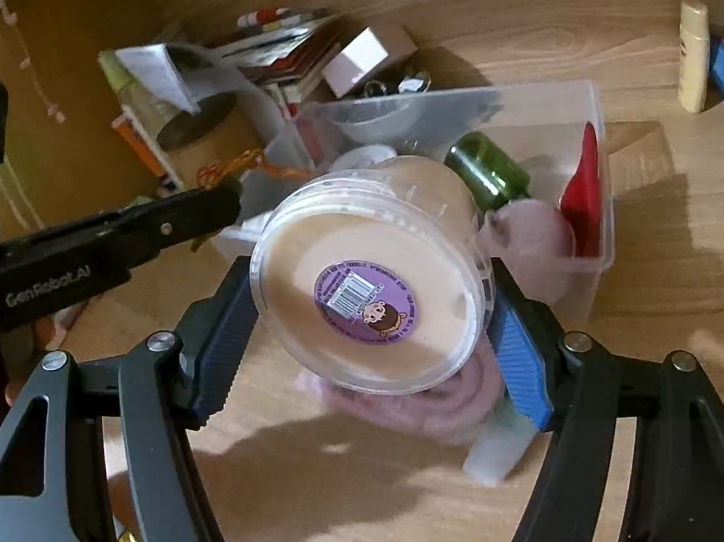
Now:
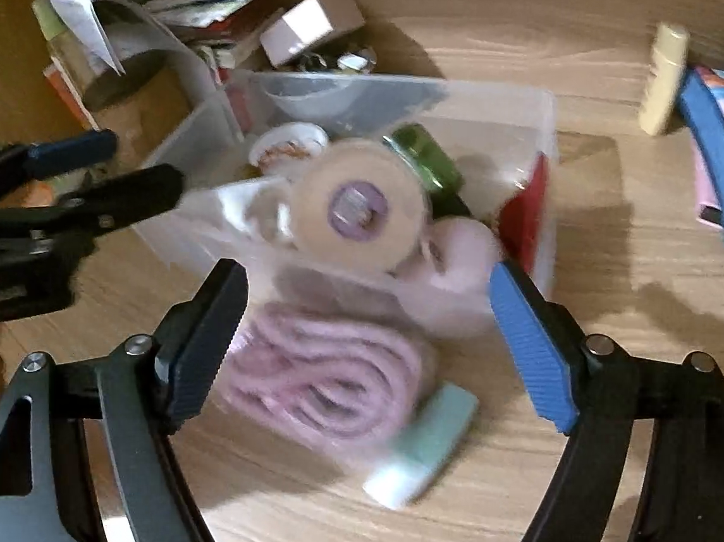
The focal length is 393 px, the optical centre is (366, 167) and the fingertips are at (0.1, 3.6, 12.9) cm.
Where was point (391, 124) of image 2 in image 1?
[456, 137]
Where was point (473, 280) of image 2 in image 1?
[543, 257]
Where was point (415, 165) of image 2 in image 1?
[481, 170]
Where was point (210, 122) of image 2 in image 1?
[282, 154]
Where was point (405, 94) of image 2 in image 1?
[463, 108]
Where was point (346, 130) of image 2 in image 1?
[413, 147]
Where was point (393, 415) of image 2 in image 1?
[486, 389]
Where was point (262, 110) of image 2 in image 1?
[331, 138]
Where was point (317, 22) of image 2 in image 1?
[373, 52]
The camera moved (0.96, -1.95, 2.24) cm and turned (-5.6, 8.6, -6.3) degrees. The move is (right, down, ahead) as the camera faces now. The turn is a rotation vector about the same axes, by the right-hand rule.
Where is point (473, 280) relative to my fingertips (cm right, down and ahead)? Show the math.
Match in image 1: (543, 257)
Lens distortion: significant, but it mostly cancels in the depth
With the camera's turn undone = (543, 257) rotated by (5.6, -8.6, 6.3) degrees = (466, 228)
Disparity in y = 228 - 280 = -52 px
Pixels from centre = 228 - 167 = 61 px
Depth = (focal length × move down - pixels from centre × move ahead) / disparity = (393 × (-1.95) - 61 × 2.24) / (-52) = (-766.35 - 136.64) / (-52) = -902.99 / (-52) = 17.4 cm
Right of the camera ≈ 5.0 cm
Down from the camera ≈ 5.3 cm
Offset = (right, down, depth) - fingertips = (5.0, 5.3, 17.4) - (0.1, 3.6, 12.9) = (4.9, 1.7, 4.5) cm
If I closed now, would that point be between the fingertips? no
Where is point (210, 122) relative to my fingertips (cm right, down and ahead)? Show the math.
Match in image 1: (282, 154)
Lens distortion: too large to triangulate
Depth ≈ 29.8 cm
Right of the camera ≈ -12.6 cm
Down from the camera ≈ -3.7 cm
Offset = (right, down, depth) - fingertips = (-12.6, -3.7, 29.8) - (0.1, 3.6, 12.9) = (-12.7, -7.3, 16.9) cm
If I closed now, would that point be between the fingertips? no
